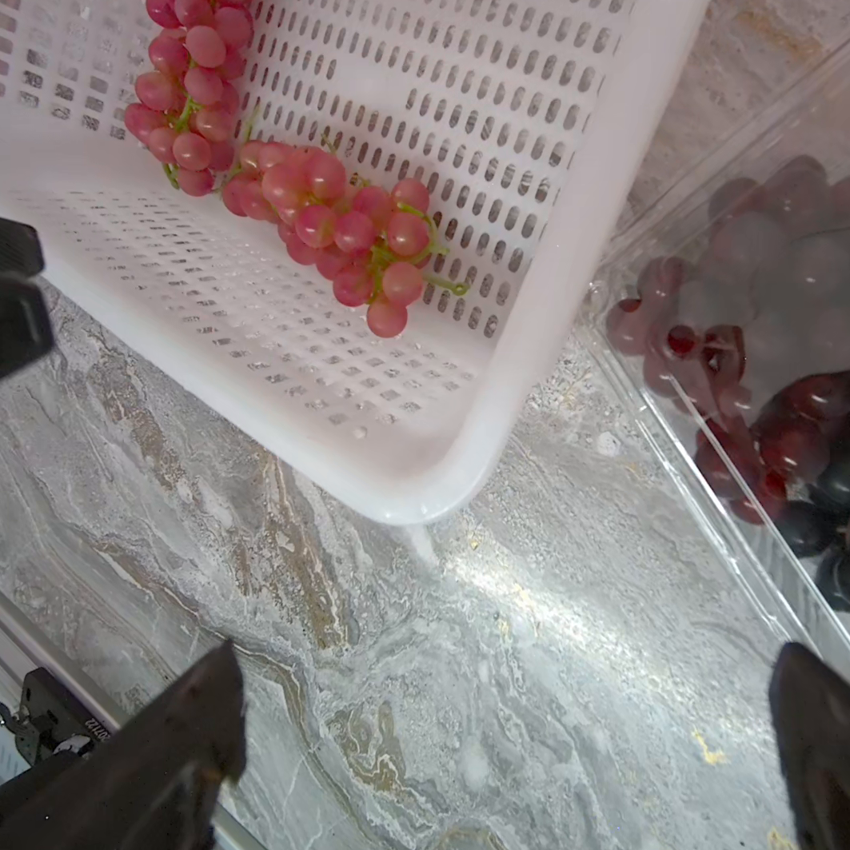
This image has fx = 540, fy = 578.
<question>To set a sponge in the same half of the image as the part of the container at pixel (835, 270), should the robot put it in the left or right half?</question>
<answer>right</answer>
<question>Going by the picture, should the container at pixel (835, 270) be shifted left or right to make it more off-centre?</question>
<answer>right</answer>
